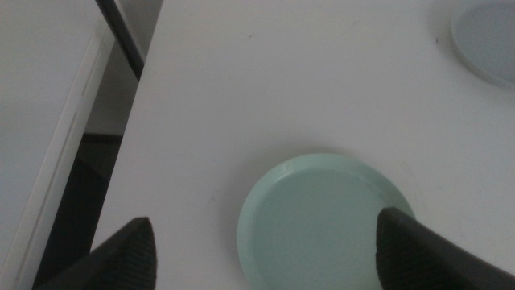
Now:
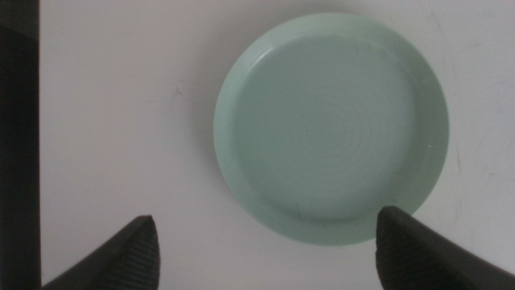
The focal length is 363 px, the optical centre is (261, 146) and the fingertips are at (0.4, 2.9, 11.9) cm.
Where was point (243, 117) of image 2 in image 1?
[260, 221]
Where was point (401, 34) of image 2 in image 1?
[381, 172]
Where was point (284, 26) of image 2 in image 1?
[297, 159]
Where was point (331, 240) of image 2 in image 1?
out of view
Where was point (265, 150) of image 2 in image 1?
[276, 249]
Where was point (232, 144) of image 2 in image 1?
[250, 242]
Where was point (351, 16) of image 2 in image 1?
[344, 157]
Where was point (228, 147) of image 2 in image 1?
[246, 243]
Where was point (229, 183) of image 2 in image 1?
[245, 271]
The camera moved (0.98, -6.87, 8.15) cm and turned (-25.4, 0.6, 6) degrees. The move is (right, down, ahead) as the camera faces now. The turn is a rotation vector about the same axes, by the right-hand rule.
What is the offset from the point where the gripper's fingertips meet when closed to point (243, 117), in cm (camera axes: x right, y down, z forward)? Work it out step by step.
Same point in image 1: (260, 221)
Lens distortion: small
With the camera's turn undone = (260, 221) rotated by (25.4, -0.6, -6) degrees = (255, 58)
Disparity in y = 58 - 117 = -59 px
Pixels from centre = 58 - 146 = -88 px
Depth = (focal length × move down - pixels from centre × move ahead) / disparity = (363 × (-6.87) - (-88) × 8.15) / (-59) = (-2493.81 - (-717.2)) / (-59) = -1776.61 / (-59) = 30.1 cm
Right of the camera = (x - centre x) × depth / focal length = (243 - 261) × 30.1 / 363 = -1.5 cm
Down from the camera = (y - centre y) × depth / focal length = (117 - 146) × 30.1 / 363 = -2.4 cm
Offset = (right, down, depth) - fingertips = (-1.5, -2.4, 30.1) - (0.4, 2.9, 11.9) = (-1.9, -5.3, 18.2) cm
Would closing now pinch that exact spot? no
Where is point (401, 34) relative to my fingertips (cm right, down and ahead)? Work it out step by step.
Same point in image 1: (381, 172)
Lens distortion: small
With the camera's turn undone = (381, 172) rotated by (25.4, -0.6, -6) degrees = (379, -9)
Disparity in y = -9 - 34 = -43 px
Pixels from centre = -9 - 146 = -155 px
Depth = (focal length × move down - pixels from centre × move ahead) / disparity = (363 × (-6.87) - (-155) × 8.15) / (-43) = (-2493.81 - (-1263.25)) / (-43) = -1230.56 / (-43) = 28.6 cm
Right of the camera = (x - centre x) × depth / focal length = (401 - 261) × 28.6 / 363 = 11.0 cm
Down from the camera = (y - centre y) × depth / focal length = (34 - 146) × 28.6 / 363 = -8.8 cm
Offset = (right, down, depth) - fingertips = (11.0, -8.8, 28.6) - (0.4, 2.9, 11.9) = (10.6, -11.7, 16.7) cm
Would closing now pinch that exact spot? no
